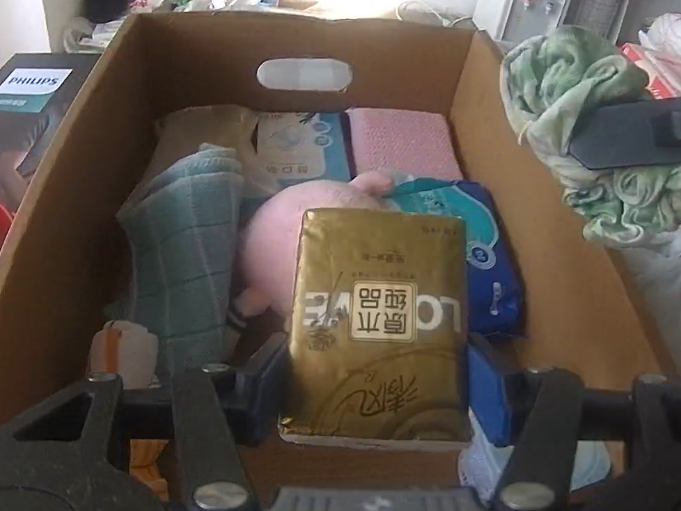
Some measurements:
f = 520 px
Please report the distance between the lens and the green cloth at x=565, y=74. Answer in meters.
0.168 m
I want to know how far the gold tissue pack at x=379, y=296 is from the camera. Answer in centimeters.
13.7 cm
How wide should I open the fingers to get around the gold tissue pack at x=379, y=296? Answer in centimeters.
4.6 cm
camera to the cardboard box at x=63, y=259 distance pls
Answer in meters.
0.231 m
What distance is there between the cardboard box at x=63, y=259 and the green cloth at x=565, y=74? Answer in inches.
9.7 in
